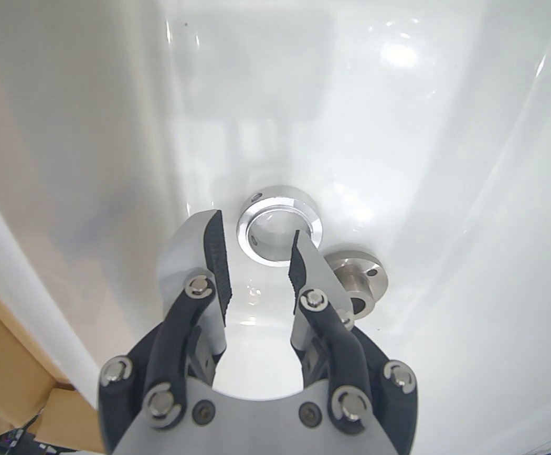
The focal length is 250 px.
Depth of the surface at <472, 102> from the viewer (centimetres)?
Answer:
12.2 cm
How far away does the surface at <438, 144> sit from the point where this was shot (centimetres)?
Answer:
13.3 cm
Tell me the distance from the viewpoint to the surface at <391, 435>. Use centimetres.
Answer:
5.8 cm
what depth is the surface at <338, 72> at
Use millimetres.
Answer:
114 mm
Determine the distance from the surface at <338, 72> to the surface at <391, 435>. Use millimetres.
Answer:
132 mm
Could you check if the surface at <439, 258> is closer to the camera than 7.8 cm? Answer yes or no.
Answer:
No
